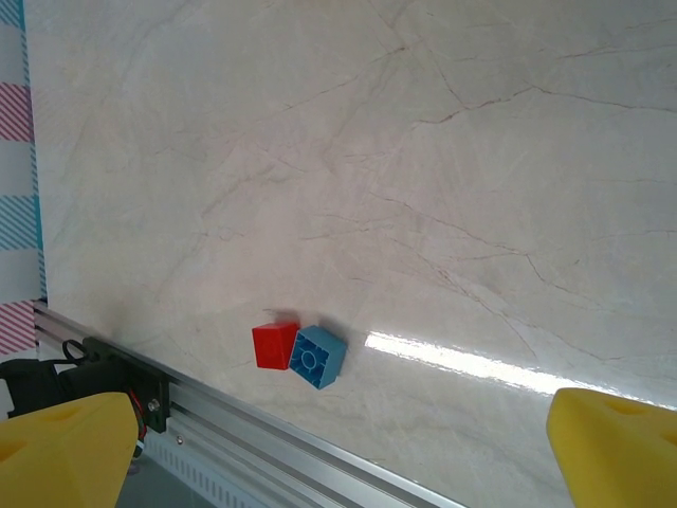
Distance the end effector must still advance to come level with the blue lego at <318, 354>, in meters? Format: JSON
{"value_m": 0.165}
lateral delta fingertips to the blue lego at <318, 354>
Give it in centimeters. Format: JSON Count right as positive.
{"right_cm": -1.3}
